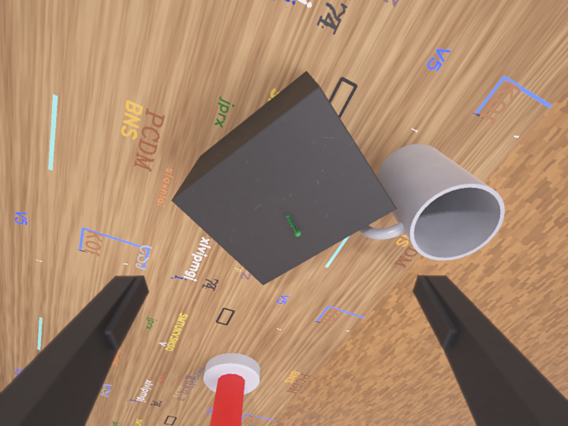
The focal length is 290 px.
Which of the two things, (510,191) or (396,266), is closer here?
(396,266)

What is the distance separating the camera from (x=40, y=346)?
0.449 meters

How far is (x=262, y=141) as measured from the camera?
0.637ft

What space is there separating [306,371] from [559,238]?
1.218 metres

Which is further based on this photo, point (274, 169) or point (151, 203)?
point (151, 203)

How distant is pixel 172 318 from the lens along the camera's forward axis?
422 millimetres

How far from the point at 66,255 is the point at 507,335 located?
5.946ft

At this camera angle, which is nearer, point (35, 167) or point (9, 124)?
point (9, 124)

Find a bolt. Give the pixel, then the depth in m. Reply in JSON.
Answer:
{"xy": [293, 226], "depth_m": 0.225}

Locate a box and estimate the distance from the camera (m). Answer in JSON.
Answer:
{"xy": [282, 181], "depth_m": 0.210}

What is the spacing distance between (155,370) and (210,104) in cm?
44.3

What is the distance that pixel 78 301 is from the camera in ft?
1.316

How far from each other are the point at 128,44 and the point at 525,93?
35.8cm

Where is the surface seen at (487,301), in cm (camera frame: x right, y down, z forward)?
(90.6, 39.4, 130.6)

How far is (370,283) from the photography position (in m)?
0.394

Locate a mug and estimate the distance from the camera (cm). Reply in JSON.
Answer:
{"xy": [447, 214], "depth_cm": 29.0}

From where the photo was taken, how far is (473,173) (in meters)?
0.314

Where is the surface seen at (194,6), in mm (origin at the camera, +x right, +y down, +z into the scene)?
(-72, -165, 235)

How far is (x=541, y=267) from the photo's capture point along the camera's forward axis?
120.8 centimetres

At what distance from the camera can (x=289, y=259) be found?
0.807ft
